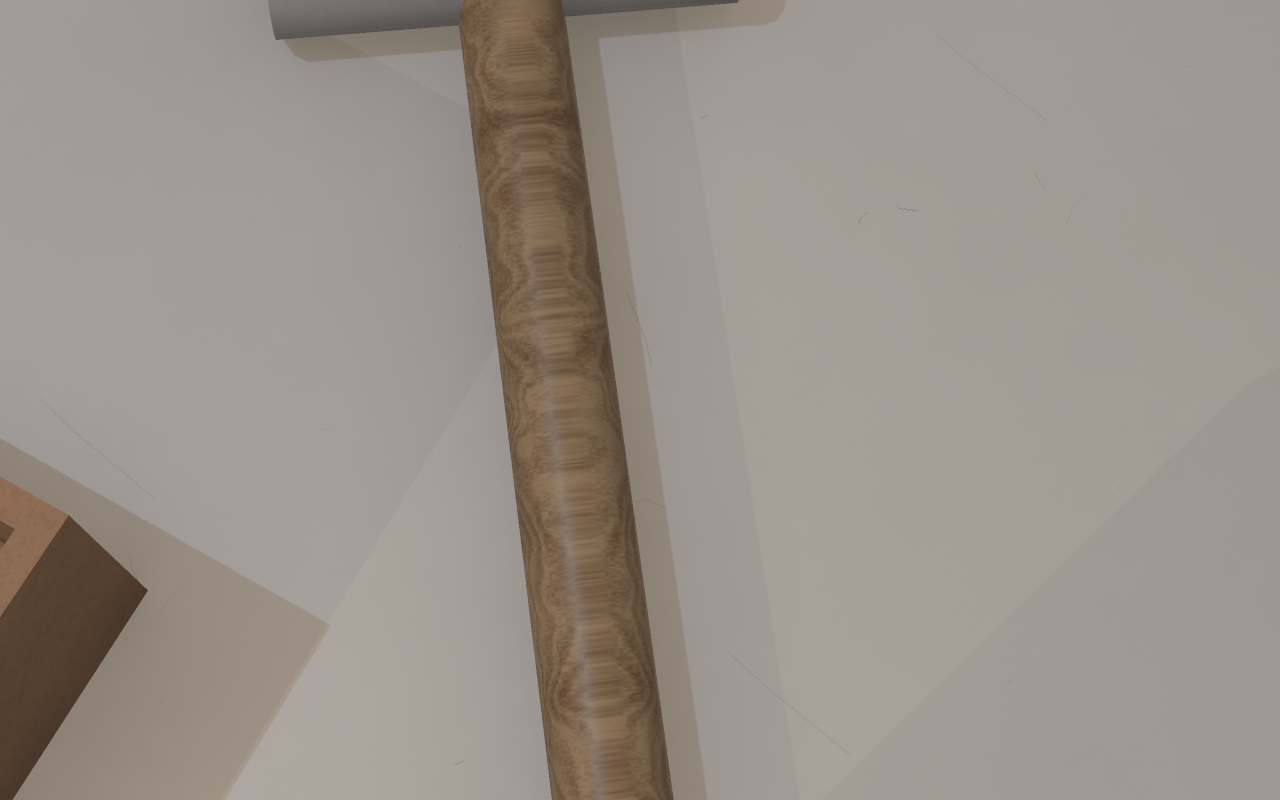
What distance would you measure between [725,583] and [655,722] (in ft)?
0.139

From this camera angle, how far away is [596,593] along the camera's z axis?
1.174 ft

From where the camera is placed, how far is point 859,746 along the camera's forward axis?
0.379 meters

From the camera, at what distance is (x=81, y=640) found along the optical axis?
34.7 centimetres

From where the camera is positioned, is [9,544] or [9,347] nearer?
[9,544]

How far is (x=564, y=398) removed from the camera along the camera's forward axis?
1.210 feet

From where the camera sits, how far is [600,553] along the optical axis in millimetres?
360

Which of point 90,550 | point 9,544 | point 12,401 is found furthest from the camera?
point 12,401

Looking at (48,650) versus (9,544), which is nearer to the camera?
(9,544)

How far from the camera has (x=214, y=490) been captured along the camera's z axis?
0.383 meters

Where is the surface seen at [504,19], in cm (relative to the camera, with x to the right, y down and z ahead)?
(-3.1, -8.6, 39.3)

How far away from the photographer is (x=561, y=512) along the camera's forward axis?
0.363 m

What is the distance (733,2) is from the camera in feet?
1.374

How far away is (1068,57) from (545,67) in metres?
0.134

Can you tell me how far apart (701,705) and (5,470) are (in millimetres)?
160

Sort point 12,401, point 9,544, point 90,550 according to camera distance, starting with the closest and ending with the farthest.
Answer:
point 9,544, point 90,550, point 12,401

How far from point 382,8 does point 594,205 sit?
0.066 meters

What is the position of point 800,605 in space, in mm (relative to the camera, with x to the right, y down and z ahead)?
(36, 46, 387)

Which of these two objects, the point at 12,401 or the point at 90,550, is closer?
the point at 90,550

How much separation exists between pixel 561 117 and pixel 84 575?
0.144 metres

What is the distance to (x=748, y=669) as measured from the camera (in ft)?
1.252

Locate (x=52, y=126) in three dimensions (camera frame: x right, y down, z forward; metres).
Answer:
(-0.136, -0.063, 0.403)

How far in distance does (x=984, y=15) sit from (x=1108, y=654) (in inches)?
6.29
